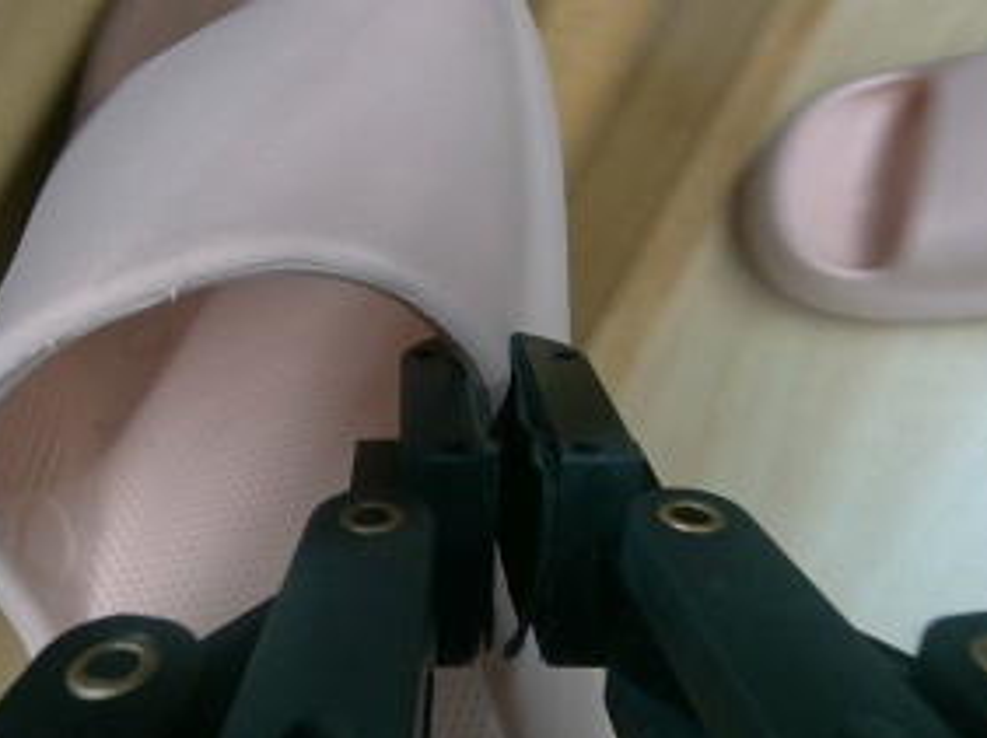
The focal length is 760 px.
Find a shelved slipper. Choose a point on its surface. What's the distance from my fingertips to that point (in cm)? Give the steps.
Where the fingertips would meet: at (505, 433), depth ≈ 11.2 cm
Shelved slipper: at (964, 187), depth ≈ 26.0 cm
Forward = object depth − fingertip depth = 26.0 − 11.2 = 14.8 cm
Right of the fingertips ≈ 17.2 cm
Down from the fingertips ≈ -8.3 cm
Distance = √(forward² + right² + down²) = √(14.8² + 17.2² + (-8.3)²) = 24.2 cm
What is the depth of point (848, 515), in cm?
30.6
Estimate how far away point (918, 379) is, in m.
0.31
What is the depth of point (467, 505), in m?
0.09
